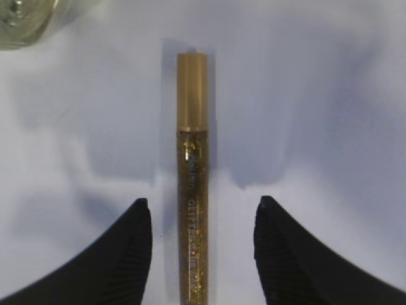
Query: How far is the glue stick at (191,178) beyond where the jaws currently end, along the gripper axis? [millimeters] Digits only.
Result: 17
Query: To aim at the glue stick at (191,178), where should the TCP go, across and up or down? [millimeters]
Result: 4 left, 2 up
